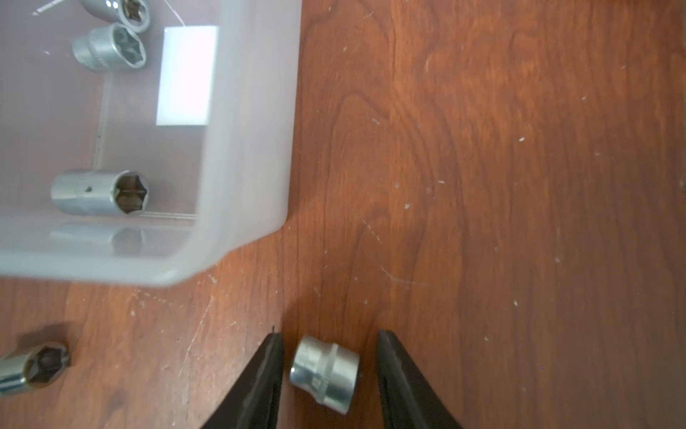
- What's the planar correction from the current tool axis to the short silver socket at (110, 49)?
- Go 9.2 cm left and 9.9 cm up.
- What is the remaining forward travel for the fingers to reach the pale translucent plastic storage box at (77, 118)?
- About 4.7 cm.
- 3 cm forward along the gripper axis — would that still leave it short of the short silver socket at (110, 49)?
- Yes.
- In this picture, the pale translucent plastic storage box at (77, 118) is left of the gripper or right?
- Left, I think.
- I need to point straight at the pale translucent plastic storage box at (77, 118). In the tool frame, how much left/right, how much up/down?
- Shift 11.2 cm left and 7.5 cm up.
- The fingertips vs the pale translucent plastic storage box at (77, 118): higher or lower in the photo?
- The fingertips are lower in the photo.
